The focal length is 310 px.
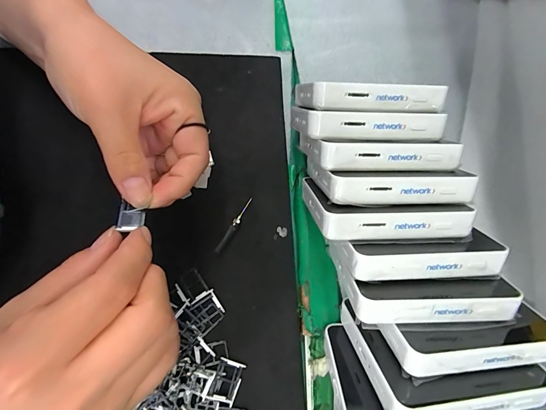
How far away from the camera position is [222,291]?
24.0 centimetres

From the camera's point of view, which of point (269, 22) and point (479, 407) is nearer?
point (479, 407)

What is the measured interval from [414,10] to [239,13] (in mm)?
183

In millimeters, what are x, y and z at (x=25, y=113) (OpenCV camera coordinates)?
(-208, -77, 262)

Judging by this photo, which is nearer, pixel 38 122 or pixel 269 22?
pixel 38 122

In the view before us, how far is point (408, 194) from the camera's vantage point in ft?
0.634

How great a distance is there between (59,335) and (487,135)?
344 mm

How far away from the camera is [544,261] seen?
246 mm

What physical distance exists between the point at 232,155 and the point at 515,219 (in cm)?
23.9

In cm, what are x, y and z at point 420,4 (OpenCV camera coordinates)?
(15.7, -21.3, 33.3)

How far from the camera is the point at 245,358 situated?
0.230 m

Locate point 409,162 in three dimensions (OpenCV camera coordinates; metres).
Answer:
(0.088, -0.027, 0.201)

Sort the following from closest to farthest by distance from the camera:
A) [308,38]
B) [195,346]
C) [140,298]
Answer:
1. [140,298]
2. [195,346]
3. [308,38]

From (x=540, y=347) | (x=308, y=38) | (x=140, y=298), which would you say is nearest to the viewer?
(x=140, y=298)

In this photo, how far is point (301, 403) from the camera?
0.229 metres

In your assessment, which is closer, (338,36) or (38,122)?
(38,122)

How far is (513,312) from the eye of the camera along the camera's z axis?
0.179 meters

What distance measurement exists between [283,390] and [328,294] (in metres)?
0.077

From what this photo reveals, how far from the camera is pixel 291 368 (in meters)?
0.233

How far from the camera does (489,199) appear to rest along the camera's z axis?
0.851ft

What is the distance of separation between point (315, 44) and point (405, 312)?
25.8 cm

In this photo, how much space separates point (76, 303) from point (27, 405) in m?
0.039

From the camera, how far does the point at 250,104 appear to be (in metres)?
0.287
